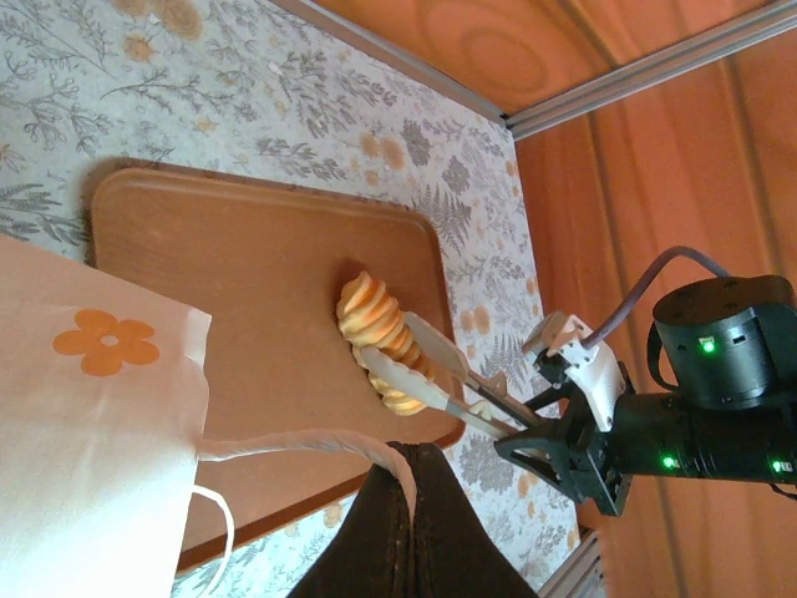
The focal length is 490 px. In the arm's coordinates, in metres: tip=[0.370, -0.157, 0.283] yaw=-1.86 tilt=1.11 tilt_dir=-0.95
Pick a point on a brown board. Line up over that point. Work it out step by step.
Brown board: pixel (258, 254)
Spot straight below the gripper: (21, 461)
Error right in the picture ≈ 0.130 m
Error up in the picture ≈ 0.163 m
Picture right, in the arm's axes = (cos(yaw), sin(yaw)) = (cos(-1.86), sin(-1.86)) = (-0.285, -0.958)
Picture up, in the arm's axes = (-sin(yaw), cos(yaw)) = (0.958, -0.285)
Move = error right · picture right + error up · picture up = 0.130 · (-0.285, -0.958) + 0.163 · (0.958, -0.285) = (0.119, -0.171) m
Target = tip + move = (0.370, -0.157) + (0.119, -0.171) = (0.489, -0.328) m
Length of the move = √(0.119² + (-0.171)²) = 0.208 m
Lined up before moving (within 0.02 m)? 0.208 ≥ 0.02, so no
